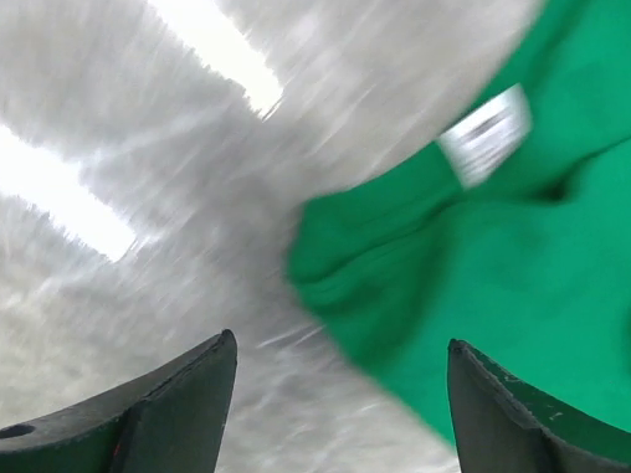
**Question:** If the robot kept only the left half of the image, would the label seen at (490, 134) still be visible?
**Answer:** No

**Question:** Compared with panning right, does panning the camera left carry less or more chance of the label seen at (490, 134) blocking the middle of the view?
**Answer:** Less

